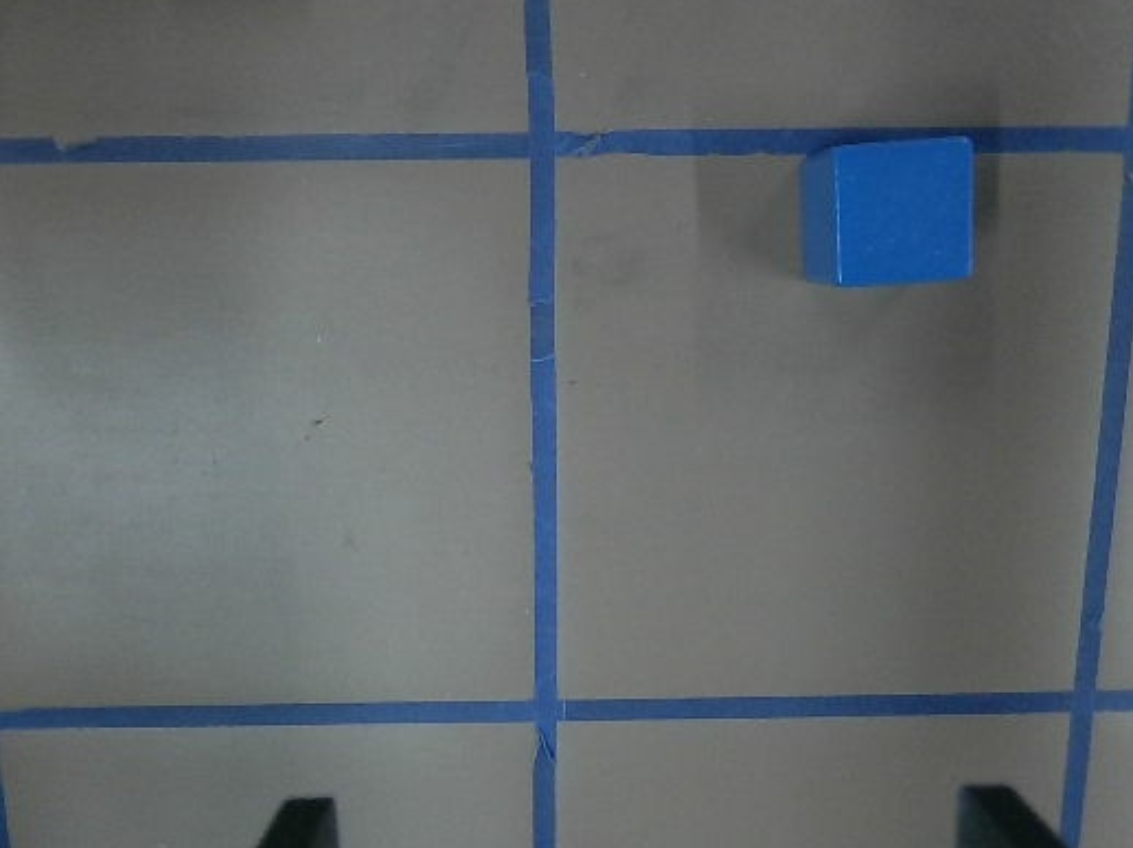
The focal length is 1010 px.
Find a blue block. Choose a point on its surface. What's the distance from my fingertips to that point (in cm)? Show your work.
Where the fingertips would meet: at (642, 820), depth ~ 16.0 cm
Blue block: at (890, 207), depth ~ 35.9 cm
Forward = object depth - fingertip depth = 35.9 - 16.0 = 19.9 cm
Right of the fingertips ~ 10.1 cm
Down from the fingertips ~ -14.3 cm
Straight-line distance = sqrt(forward**2 + right**2 + down**2) = sqrt(19.9**2 + 10.1**2 + (-14.3)**2) = 26.5 cm
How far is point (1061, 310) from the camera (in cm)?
41.7
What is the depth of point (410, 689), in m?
0.44
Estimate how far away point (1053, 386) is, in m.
0.42
